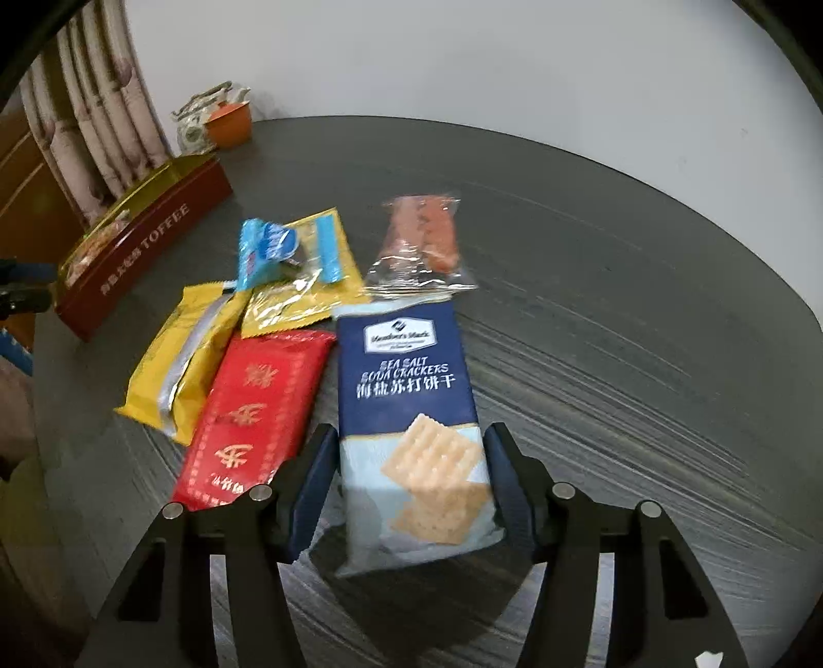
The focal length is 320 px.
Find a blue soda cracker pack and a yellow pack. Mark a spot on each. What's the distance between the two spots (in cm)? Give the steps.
Blue soda cracker pack: pixel (412, 460), depth ≈ 10.2 cm
Yellow pack: pixel (170, 384), depth ≈ 12.9 cm
Gap in the image plane ≈ 12.6 cm
Depth gap = 12.9 - 10.2 = 2.7 cm
Distance = √(gap in the image plane² + depth gap²) = √(12.6² + 2.7²) = 12.9 cm
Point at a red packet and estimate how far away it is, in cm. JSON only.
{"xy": [258, 404], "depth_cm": 12.8}
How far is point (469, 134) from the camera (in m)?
0.310
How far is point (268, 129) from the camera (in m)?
0.424
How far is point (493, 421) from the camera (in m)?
0.132
